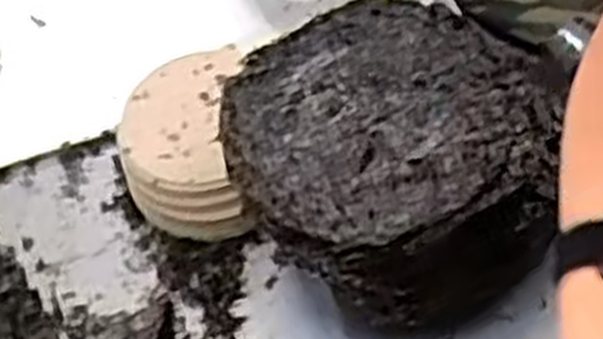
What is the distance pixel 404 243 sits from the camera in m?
0.62

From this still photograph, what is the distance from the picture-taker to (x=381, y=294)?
0.69 metres

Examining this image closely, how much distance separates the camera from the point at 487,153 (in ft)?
2.11

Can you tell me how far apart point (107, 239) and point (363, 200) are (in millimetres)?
273

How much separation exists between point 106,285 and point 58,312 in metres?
0.04

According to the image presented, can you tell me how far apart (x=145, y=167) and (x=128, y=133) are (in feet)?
0.13

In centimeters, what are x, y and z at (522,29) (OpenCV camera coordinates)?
(25.5, -16.2, 111.9)

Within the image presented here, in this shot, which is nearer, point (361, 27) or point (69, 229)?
point (361, 27)

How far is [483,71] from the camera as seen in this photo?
679 mm

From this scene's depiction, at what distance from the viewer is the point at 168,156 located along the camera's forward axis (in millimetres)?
796

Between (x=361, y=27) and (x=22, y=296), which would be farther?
(x=22, y=296)

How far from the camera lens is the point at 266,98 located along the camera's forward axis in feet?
2.28

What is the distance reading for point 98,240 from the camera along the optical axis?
2.708 feet

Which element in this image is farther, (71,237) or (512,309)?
(71,237)

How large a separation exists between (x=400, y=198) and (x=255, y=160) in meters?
0.10

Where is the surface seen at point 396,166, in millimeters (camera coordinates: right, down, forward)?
(63, -2, 650)

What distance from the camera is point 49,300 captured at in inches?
31.30

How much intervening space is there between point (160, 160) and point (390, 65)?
21.2 centimetres

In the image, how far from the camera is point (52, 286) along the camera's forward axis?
2.634 feet

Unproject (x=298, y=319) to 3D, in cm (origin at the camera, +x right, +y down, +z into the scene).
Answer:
(-0.2, 11.5, 76.1)

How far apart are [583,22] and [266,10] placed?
14.81 inches
